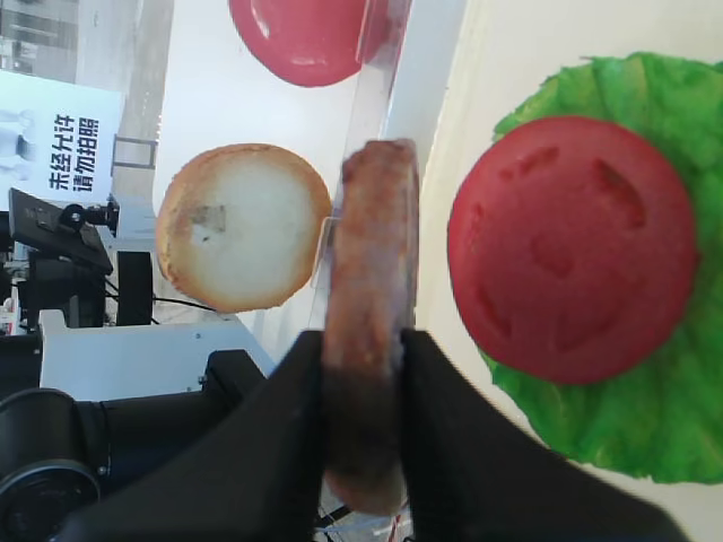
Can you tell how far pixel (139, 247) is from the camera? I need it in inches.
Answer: 50.0 in
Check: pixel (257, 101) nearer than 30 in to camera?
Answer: yes
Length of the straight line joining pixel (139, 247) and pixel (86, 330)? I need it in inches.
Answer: 17.4 in
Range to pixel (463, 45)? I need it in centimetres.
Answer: 24.5 cm
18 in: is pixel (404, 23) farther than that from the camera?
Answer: no
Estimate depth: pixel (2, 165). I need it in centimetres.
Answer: 256.1 cm
